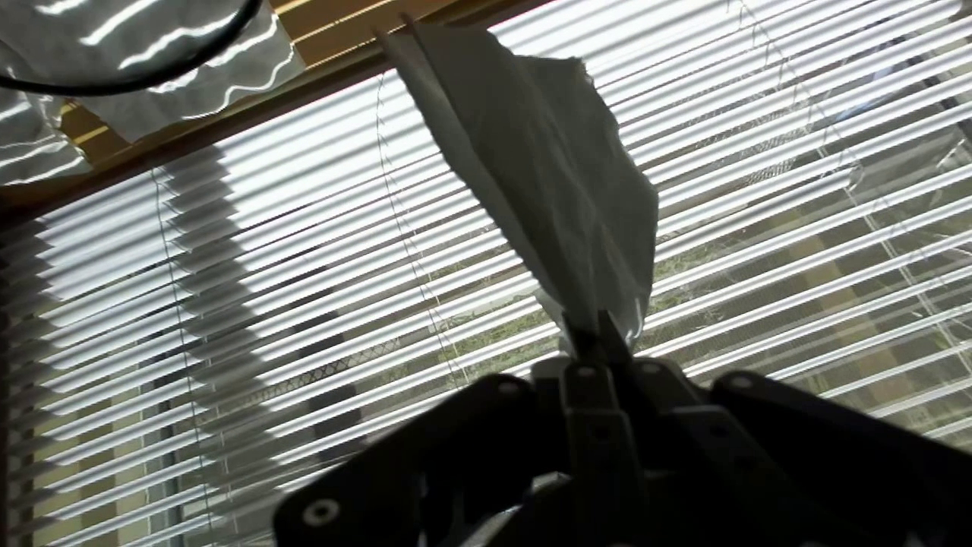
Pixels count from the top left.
**Question:** camera to the tissue distance pls
Report lengths in centimetres. Tell me briefly.
**Answer:** 15.5 cm, roughly.

**Question:** What's the overall length of the tissue? Report lengths in centimetres. Tell me briefly.
**Answer:** Maybe 9.9 cm.

